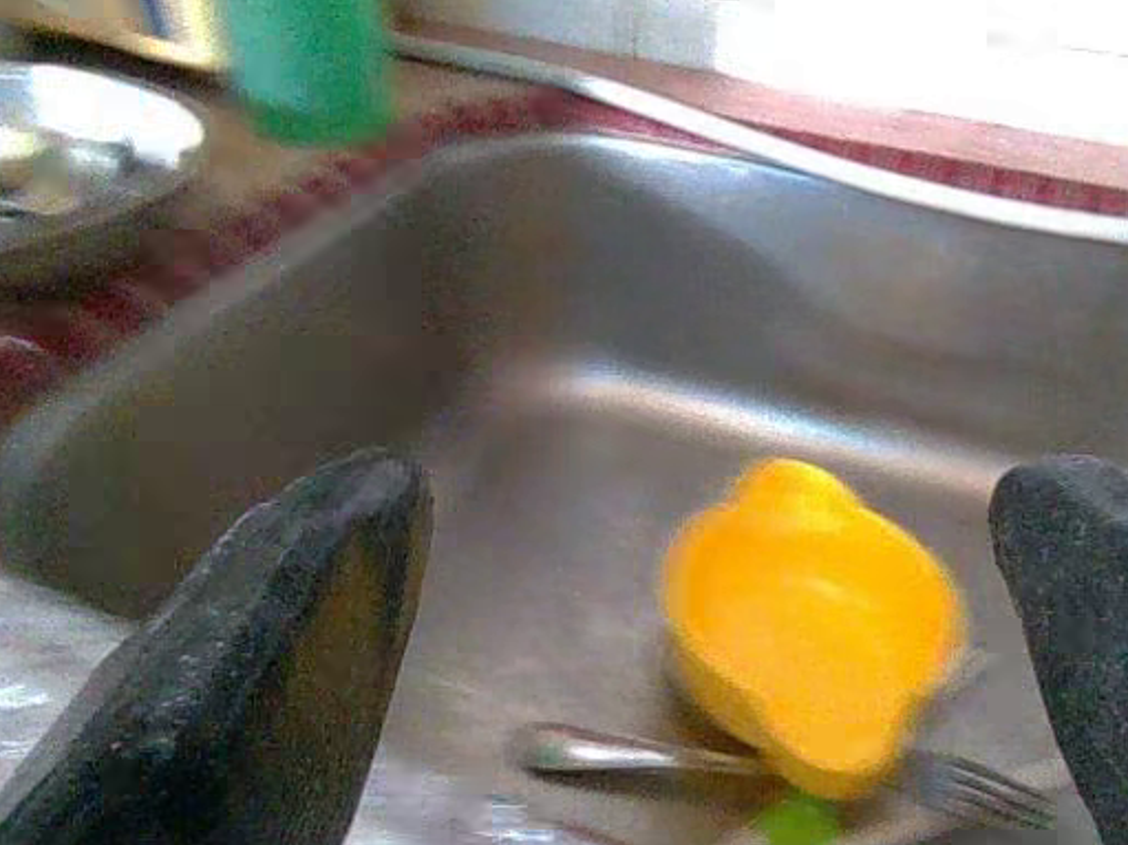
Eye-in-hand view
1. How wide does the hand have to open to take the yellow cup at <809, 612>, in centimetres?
10.6cm.
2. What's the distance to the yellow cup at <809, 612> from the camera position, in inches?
13.3in.
